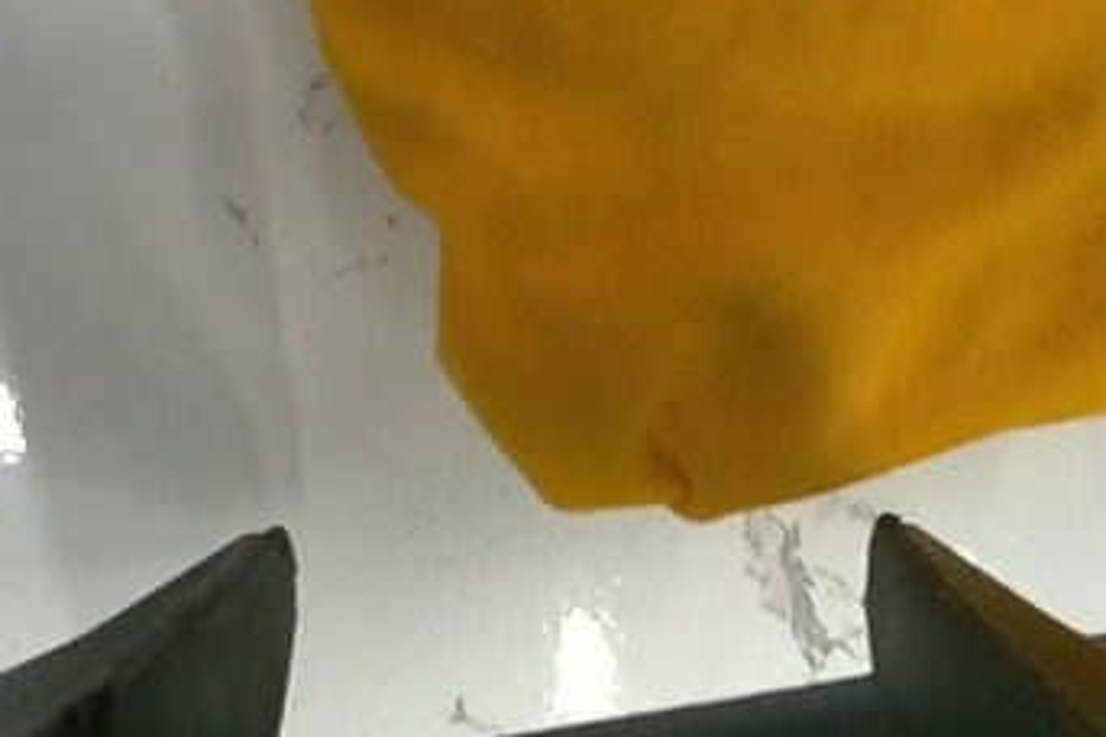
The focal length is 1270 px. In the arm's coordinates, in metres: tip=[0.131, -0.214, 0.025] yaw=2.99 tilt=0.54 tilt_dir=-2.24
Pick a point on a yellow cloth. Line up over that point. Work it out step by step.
Yellow cloth: pixel (897, 43)
Spot straight below the gripper: (536, 494)
Offset right in the picture: about 0.040 m
Offset up in the picture: about 0.057 m
Picture right, in the arm's axes = (cos(yaw), sin(yaw)) = (cos(2.99), sin(2.99)) = (-0.989, 0.151)
Picture up, in the arm's axes = (-sin(yaw), cos(yaw)) = (-0.151, -0.989)
Move = offset right * picture right + offset up * picture up = 0.040 * (-0.989, 0.151) + 0.057 * (-0.151, -0.989) = (-0.048, -0.050) m
New position = tip + move = (0.131, -0.214) + (-0.048, -0.050) = (0.083, -0.264) m
Distance to move = sqrt((-0.048)^2 + (-0.050)^2) = 0.069 m
Already lined up (within 0.02 m)? 0.069 >= 0.02, so no
